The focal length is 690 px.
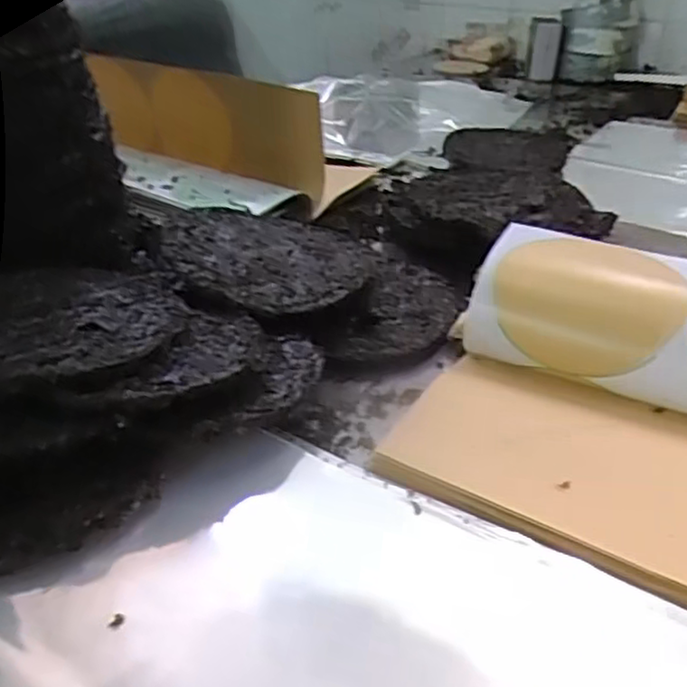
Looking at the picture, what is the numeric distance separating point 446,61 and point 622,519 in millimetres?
1812

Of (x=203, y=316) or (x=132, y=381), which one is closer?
(x=132, y=381)

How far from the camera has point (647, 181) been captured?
116.3cm

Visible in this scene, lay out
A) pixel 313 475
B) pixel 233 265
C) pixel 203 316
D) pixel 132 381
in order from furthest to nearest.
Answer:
pixel 233 265
pixel 203 316
pixel 313 475
pixel 132 381

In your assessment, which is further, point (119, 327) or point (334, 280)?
point (334, 280)

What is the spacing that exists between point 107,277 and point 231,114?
46.1 centimetres

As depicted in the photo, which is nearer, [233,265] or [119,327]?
[119,327]

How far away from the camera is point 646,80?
1.731 metres

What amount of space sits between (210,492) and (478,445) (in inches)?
7.85

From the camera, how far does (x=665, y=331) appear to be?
0.586 metres

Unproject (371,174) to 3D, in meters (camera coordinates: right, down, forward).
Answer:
(0.045, -0.265, 1.091)

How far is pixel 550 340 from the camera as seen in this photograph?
608mm

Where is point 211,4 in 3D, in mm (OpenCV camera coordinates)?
(-458, -1181, 2412)

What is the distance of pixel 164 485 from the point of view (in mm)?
467

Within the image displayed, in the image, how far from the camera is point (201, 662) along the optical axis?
46.3cm

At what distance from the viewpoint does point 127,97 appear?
102.3 centimetres

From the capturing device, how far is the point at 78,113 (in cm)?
66.2

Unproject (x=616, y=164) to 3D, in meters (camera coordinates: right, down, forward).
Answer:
(0.460, -0.303, 1.170)

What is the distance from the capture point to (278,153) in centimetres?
98.1

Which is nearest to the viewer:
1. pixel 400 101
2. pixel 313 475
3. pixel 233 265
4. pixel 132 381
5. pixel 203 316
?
pixel 132 381

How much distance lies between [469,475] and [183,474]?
0.198 metres

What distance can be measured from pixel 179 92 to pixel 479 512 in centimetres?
76.6

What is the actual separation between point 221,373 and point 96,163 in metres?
0.336
